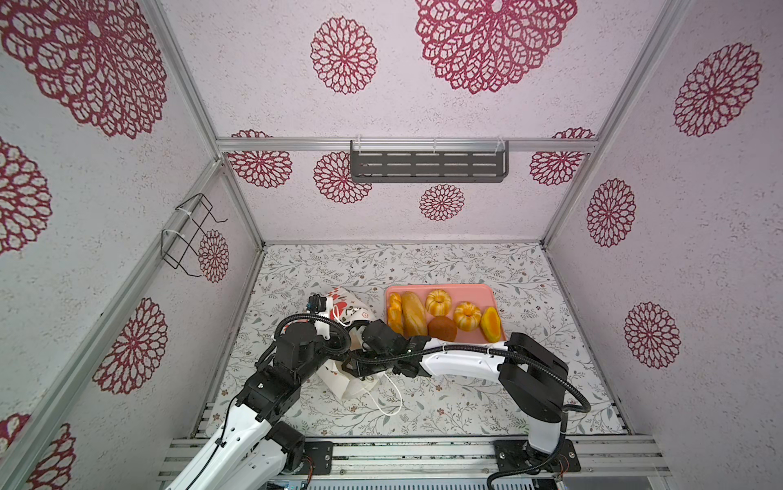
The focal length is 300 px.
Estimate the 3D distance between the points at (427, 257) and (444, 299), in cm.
23.1
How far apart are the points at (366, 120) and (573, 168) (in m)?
0.718
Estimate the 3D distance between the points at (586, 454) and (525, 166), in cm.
86.3
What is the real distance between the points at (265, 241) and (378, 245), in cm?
47.9
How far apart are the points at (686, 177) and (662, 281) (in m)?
0.252
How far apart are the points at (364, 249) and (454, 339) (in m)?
0.508
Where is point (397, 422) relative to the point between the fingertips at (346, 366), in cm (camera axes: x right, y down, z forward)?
13.8, 14.5, -1.6
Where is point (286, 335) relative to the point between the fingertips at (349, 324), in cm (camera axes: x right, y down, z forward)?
-8.4, -1.5, -20.7
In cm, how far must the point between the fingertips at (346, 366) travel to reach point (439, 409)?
28.3
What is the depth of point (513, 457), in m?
0.734
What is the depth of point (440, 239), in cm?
128.2
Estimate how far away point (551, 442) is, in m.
0.602
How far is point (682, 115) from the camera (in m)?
0.703
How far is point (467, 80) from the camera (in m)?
0.828
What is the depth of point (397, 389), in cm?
87.1
